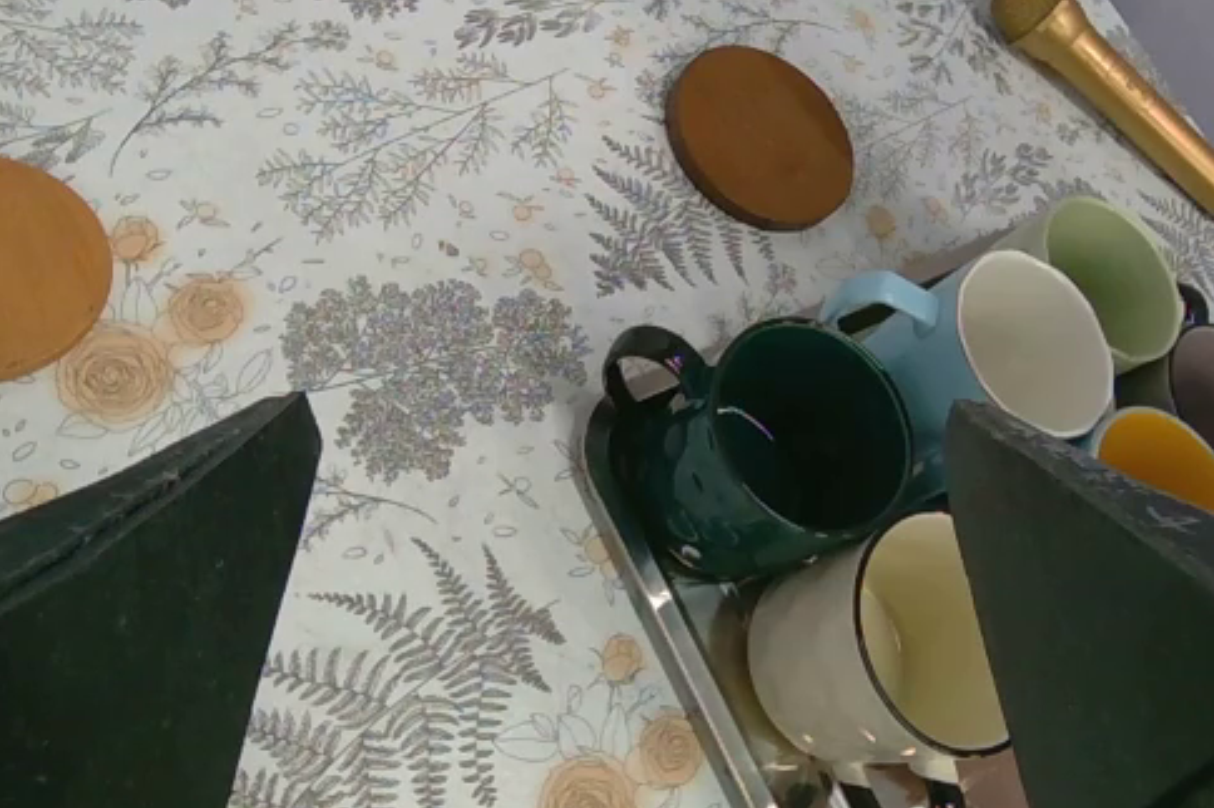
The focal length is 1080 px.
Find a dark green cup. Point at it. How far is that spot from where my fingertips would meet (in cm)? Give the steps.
Where the fingertips would meet: at (623, 426), depth ≈ 14.9 cm
Dark green cup: at (771, 460), depth ≈ 47.8 cm
Forward = object depth − fingertip depth = 47.8 − 14.9 = 32.9 cm
Right of the fingertips ≈ 6.0 cm
Down from the fingertips ≈ 5.7 cm
Total distance = √(forward² + right² + down²) = √(32.9² + 6.0² + 5.7²) = 33.9 cm
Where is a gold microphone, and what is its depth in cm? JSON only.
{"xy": [1037, 13], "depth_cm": 69.2}
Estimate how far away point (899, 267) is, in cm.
58.8
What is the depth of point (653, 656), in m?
0.435
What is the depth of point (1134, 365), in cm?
50.8
